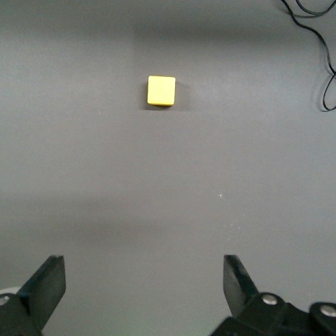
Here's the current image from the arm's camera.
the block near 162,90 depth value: 0.508 m
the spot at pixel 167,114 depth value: 0.561 m
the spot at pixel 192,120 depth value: 0.563 m
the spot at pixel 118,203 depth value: 0.592 m
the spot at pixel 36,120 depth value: 0.560 m
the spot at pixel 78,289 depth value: 0.625 m
